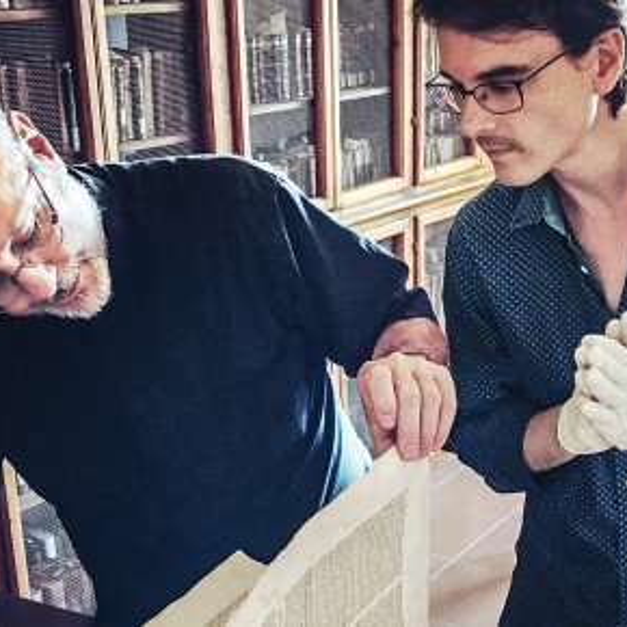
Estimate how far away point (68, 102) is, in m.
2.215
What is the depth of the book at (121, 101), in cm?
235.4
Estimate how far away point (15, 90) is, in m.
2.127
